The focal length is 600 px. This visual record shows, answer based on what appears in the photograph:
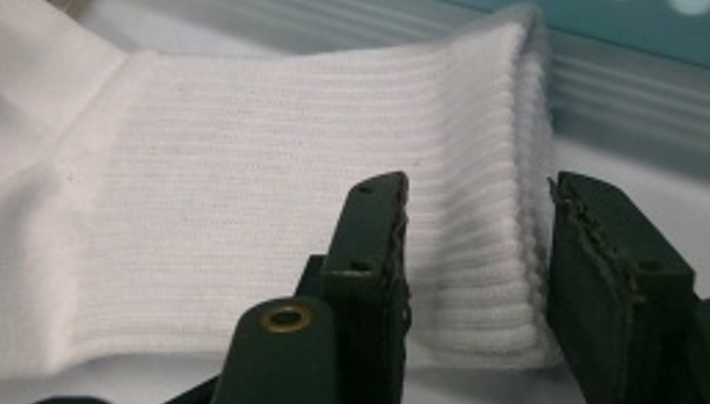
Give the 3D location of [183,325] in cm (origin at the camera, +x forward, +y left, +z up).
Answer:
(10.8, 2.9, -2.1)

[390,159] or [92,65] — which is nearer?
[390,159]

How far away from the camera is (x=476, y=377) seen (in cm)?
10.9

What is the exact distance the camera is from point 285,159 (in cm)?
12.2

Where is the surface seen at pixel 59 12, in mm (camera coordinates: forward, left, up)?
(170, 79, 51)

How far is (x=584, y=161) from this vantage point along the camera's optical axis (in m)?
0.122

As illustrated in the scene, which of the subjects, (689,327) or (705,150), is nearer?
(689,327)

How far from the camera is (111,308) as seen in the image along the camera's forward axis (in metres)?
0.113

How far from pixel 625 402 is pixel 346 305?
34mm

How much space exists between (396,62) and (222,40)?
64 mm

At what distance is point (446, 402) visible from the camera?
109 millimetres

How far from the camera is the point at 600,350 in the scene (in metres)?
0.072

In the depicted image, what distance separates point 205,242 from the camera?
0.383 feet

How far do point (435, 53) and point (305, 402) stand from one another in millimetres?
83

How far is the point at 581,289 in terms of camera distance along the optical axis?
7.8 centimetres

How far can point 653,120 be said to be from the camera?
0.401ft

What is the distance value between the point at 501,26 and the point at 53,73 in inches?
4.55

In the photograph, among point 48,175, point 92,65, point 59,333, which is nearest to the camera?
point 59,333

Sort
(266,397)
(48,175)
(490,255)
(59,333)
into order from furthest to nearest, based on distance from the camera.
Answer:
1. (48,175)
2. (59,333)
3. (490,255)
4. (266,397)

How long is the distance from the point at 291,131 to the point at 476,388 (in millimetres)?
62

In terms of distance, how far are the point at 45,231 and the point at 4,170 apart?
28 mm

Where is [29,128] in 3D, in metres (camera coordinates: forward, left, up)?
(0.153, 0.077, 0.018)

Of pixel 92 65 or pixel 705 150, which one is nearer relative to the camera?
pixel 705 150
